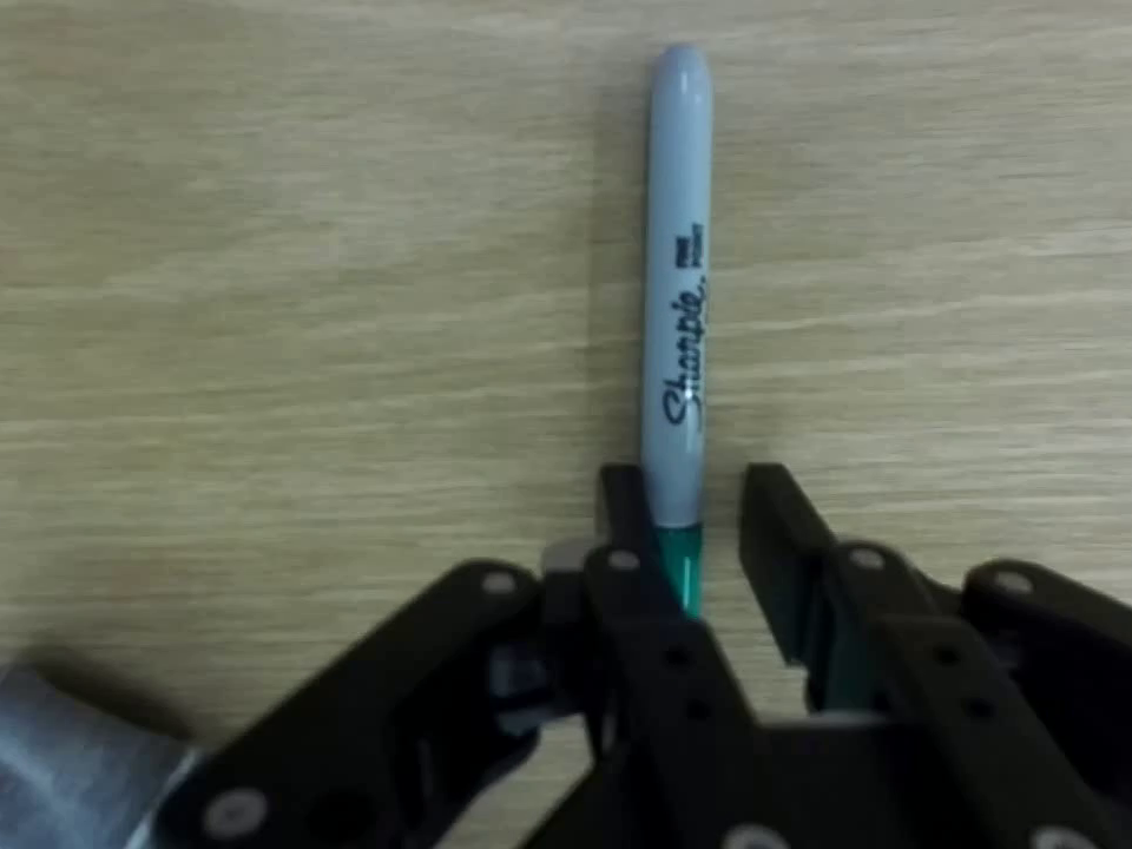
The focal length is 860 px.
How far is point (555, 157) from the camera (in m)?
0.161
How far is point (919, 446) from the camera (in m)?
0.172
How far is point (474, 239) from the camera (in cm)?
16.5
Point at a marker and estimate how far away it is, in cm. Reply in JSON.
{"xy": [678, 296], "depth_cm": 16.0}
